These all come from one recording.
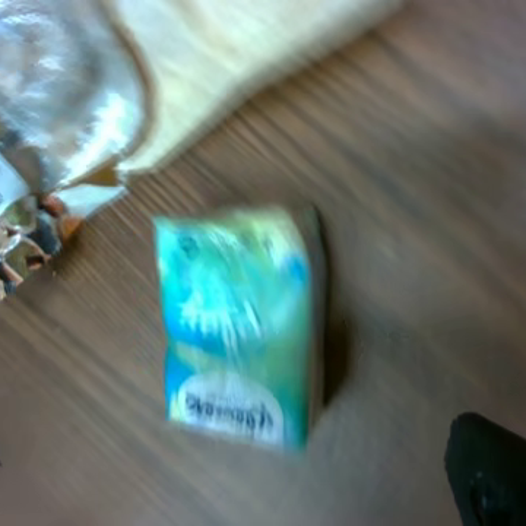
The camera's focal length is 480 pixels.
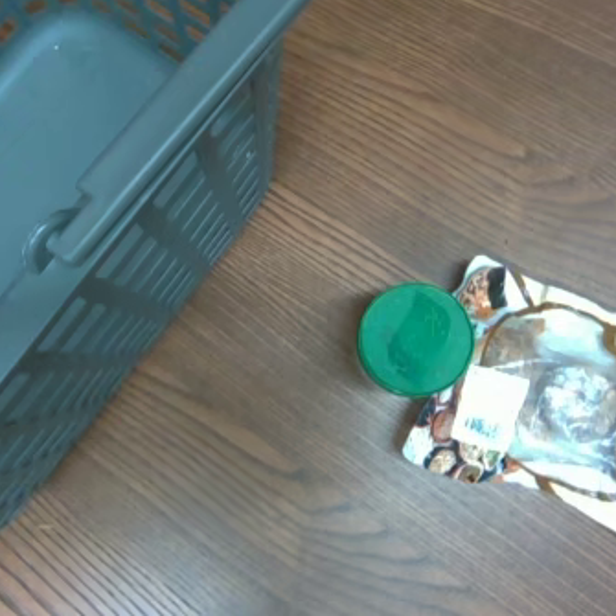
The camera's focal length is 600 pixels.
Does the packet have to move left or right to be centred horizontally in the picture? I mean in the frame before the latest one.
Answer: right
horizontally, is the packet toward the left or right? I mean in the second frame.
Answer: right
